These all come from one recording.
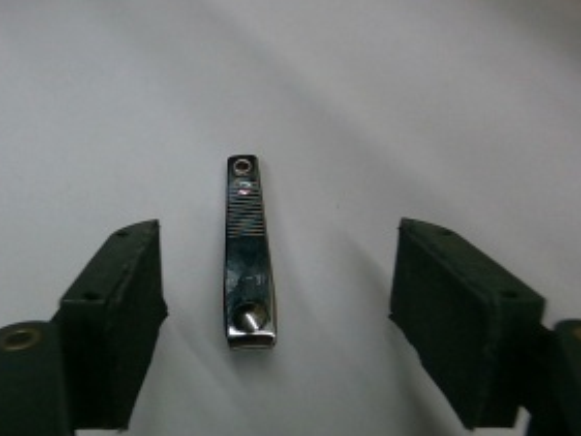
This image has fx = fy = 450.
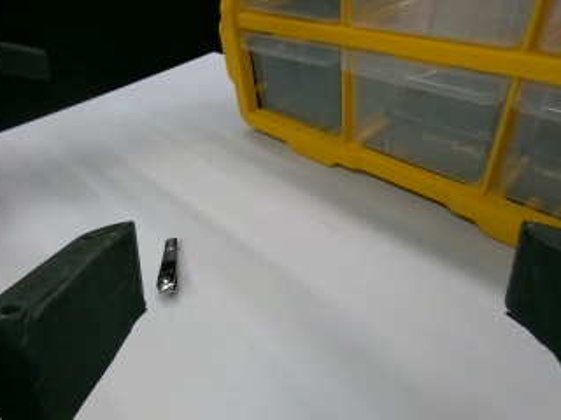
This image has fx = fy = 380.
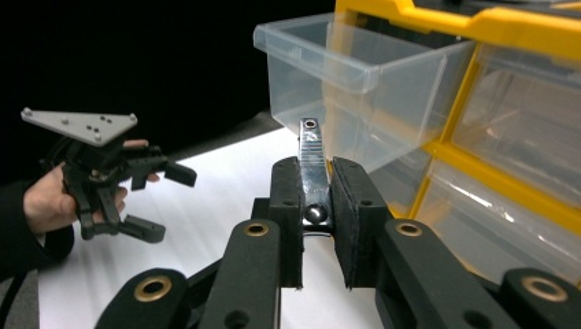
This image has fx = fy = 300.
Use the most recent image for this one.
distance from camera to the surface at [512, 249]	22.7 cm
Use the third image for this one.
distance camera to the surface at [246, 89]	162.5 cm
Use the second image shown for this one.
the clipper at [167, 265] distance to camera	26.5 cm
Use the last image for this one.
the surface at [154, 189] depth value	50.8 cm
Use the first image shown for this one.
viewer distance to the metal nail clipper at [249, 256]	11.0 cm
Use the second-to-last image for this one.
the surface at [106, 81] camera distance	137.1 cm
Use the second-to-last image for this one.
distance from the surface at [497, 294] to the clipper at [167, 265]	21.1 cm
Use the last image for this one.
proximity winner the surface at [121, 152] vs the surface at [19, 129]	The surface at [121, 152]
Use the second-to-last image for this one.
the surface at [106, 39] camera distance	132.1 cm
